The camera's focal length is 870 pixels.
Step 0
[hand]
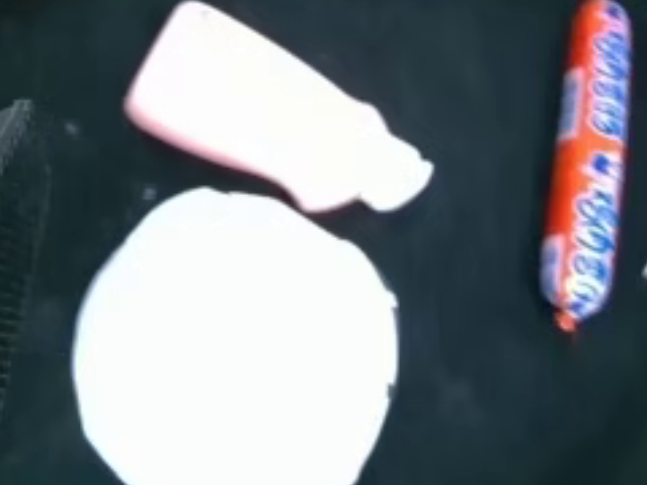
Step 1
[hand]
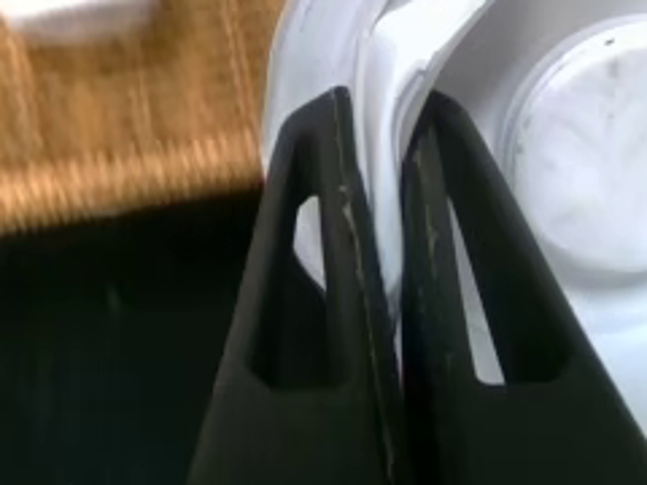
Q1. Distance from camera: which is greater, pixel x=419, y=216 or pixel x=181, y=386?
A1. Pixel x=181, y=386.

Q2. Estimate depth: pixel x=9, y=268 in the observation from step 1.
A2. About 23.3 centimeters.

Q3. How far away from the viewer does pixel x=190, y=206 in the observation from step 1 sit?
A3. About 24.5 centimeters.

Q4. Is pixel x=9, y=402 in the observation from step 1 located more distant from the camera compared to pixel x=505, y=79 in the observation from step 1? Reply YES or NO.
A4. YES.

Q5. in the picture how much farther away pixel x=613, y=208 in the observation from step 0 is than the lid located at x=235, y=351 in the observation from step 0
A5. About 10.1 centimeters.

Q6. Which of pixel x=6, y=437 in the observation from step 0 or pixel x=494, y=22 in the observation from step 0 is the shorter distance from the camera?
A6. Pixel x=6, y=437 in the observation from step 0.

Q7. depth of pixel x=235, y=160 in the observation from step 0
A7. About 31.3 centimeters.

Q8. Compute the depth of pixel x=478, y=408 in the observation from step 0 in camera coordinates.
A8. About 33.7 centimeters.

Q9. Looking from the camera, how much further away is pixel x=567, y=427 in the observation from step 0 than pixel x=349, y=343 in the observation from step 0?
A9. About 6.3 centimeters.

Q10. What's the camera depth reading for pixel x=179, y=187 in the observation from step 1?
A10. About 23.8 centimeters.

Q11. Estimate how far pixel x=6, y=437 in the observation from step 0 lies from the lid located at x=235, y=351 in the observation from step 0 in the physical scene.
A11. About 7.4 centimeters.

